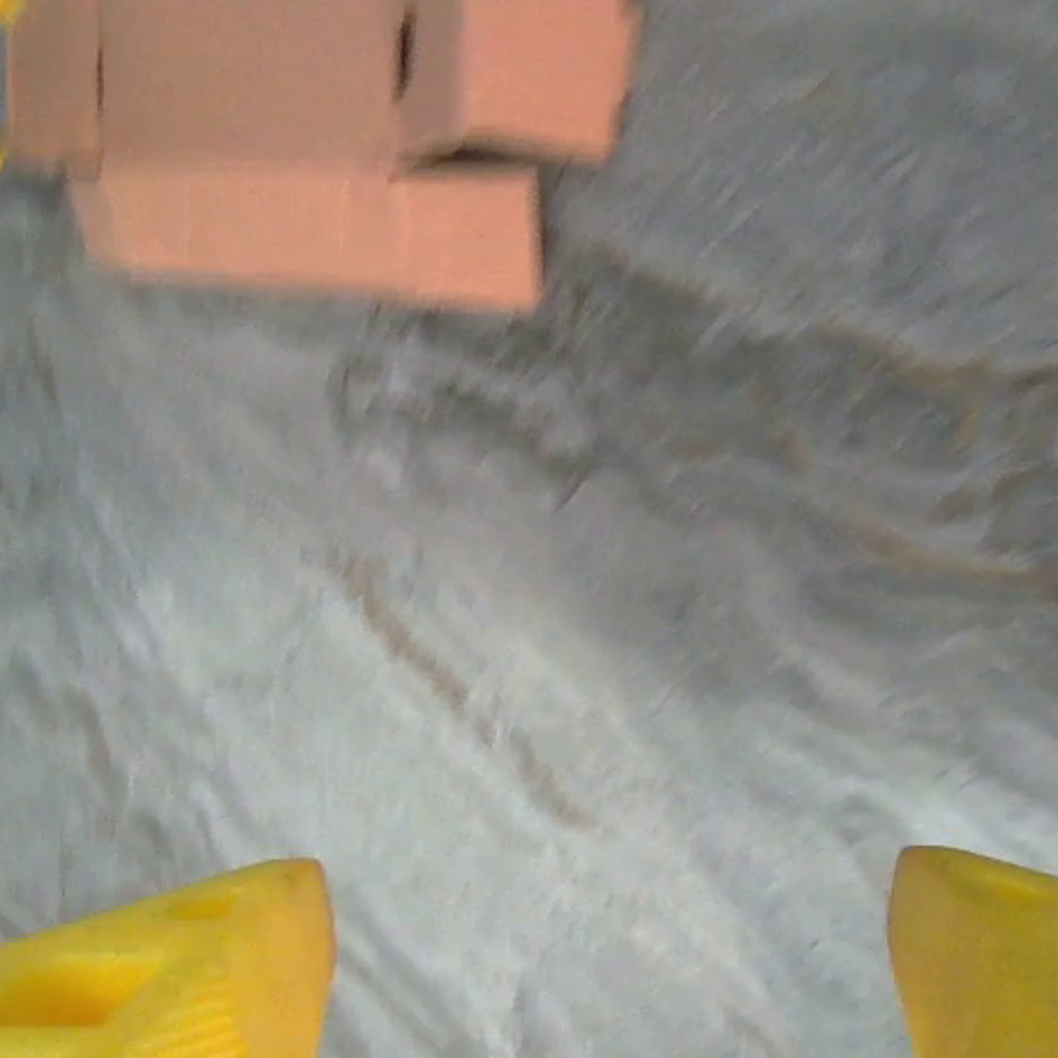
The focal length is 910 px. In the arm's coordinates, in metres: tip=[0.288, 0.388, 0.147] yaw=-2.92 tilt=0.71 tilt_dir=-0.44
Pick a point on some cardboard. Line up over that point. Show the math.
Cardboard: pixel (324, 142)
Where the gripper would land: (934, 697)
Error right in the picture ≈ -0.163 m
Error up in the picture ≈ 0.154 m
Picture right, in the arm's axes = (cos(yaw), sin(yaw)) = (cos(-2.92), sin(-2.92)) = (-0.976, -0.220)
Picture up, in the arm's axes = (-sin(yaw), cos(yaw)) = (0.220, -0.976)
Move = error right * picture right + error up * picture up = -0.163 * (-0.976, -0.220) + 0.154 * (0.220, -0.976) = (0.193, -0.114) m
Target = tip + move = (0.288, 0.388) + (0.193, -0.114) = (0.481, 0.274) m
Length of the move = sqrt(0.193^2 + (-0.114)^2) = 0.224 m
Lined up already (within 0.02 m)? 0.224 >= 0.02, so no
